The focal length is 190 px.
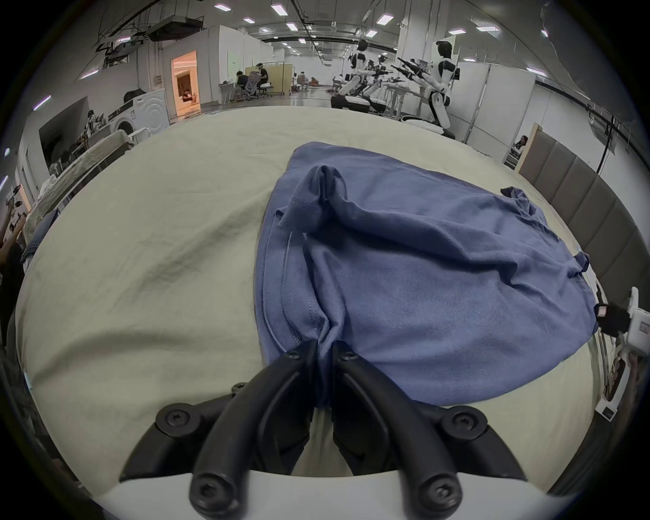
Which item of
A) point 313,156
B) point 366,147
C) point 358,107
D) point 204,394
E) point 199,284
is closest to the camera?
point 204,394

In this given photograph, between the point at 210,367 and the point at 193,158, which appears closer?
the point at 210,367

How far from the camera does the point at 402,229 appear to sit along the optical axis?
17.3 cm

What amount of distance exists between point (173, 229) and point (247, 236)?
0.077m

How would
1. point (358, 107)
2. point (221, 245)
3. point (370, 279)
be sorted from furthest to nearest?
1. point (358, 107)
2. point (370, 279)
3. point (221, 245)

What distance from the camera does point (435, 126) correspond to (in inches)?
68.27

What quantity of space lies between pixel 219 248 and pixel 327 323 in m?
0.098

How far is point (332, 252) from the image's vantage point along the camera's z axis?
0.172m

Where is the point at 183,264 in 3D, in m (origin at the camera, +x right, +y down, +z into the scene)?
(-0.105, 0.002, 0.118)

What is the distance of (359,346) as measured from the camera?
12.9 cm

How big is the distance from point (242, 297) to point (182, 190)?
0.165 meters

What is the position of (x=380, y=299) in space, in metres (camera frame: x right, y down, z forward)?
(0.044, 0.031, 0.148)

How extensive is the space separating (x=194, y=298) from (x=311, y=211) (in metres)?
0.120

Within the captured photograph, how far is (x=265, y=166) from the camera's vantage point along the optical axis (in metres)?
0.221

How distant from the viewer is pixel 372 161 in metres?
0.234

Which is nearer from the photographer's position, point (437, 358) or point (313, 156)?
point (437, 358)

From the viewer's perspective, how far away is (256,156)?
0.245 metres

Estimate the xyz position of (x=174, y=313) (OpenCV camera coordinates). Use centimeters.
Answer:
(-9.6, 3.3, 9.5)

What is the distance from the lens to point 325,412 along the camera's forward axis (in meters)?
0.103

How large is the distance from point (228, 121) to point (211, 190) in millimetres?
490

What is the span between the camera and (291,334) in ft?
0.415

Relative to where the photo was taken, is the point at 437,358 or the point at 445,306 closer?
the point at 437,358

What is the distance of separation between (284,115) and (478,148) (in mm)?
3232
